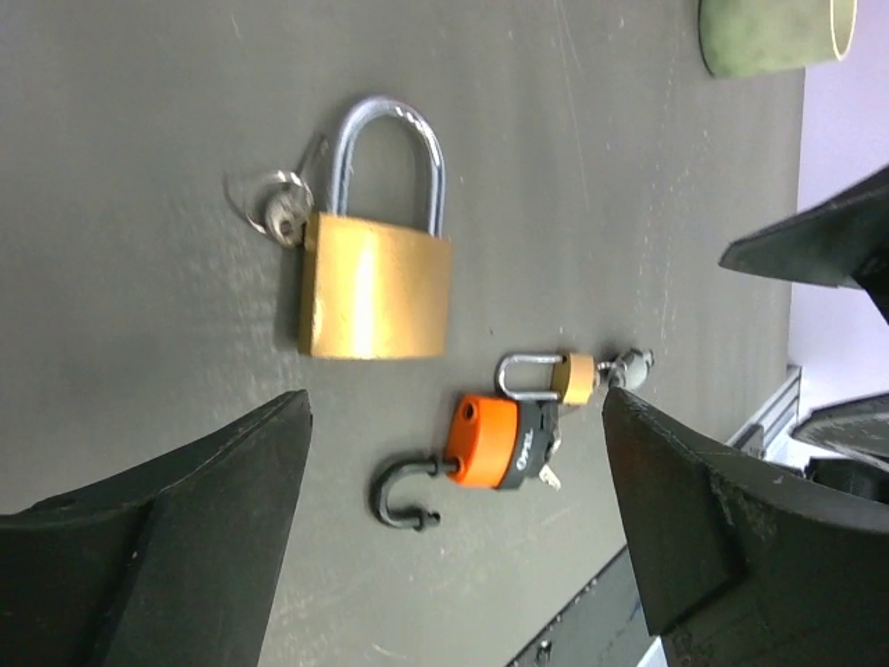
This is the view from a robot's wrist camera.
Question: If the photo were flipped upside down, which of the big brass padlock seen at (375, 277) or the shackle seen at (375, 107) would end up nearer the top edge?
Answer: The big brass padlock.

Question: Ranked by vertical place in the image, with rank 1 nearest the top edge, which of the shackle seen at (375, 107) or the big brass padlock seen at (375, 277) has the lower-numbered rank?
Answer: The shackle.

